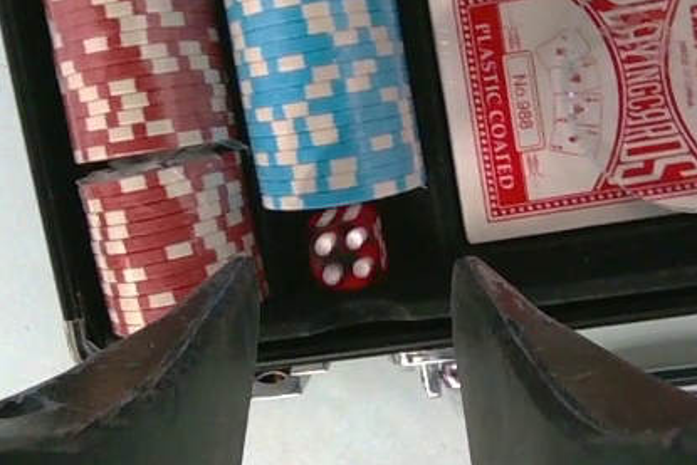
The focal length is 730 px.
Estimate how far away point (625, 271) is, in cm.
15.8
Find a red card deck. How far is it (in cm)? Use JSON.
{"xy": [645, 69], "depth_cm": 16.3}
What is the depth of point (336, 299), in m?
0.172
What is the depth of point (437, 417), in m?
0.209
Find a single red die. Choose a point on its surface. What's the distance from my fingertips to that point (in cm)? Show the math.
Where the fingertips would meet: pixel (351, 274), depth ≈ 14.9 cm
Single red die: pixel (346, 249), depth ≈ 17.4 cm
Ahead = object depth − fingertip depth = 17.4 − 14.9 = 2.5 cm
Right of the fingertips ≈ -0.1 cm
Down from the fingertips ≈ -0.3 cm
Distance = √(ahead² + right² + down²) = √(2.5² + (-0.1)² + (-0.3)²) = 2.5 cm
